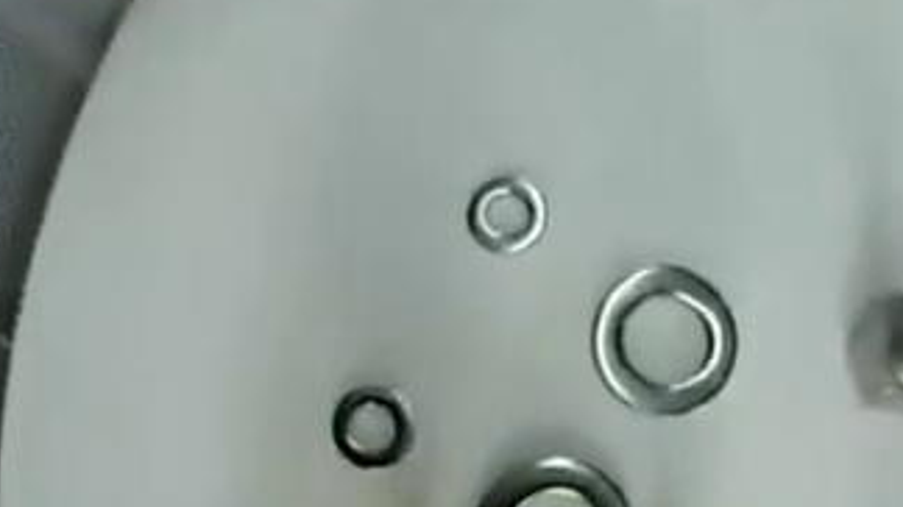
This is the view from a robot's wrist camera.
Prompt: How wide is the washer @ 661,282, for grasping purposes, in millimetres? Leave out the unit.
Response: 35

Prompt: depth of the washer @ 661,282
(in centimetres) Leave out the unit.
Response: 13.8

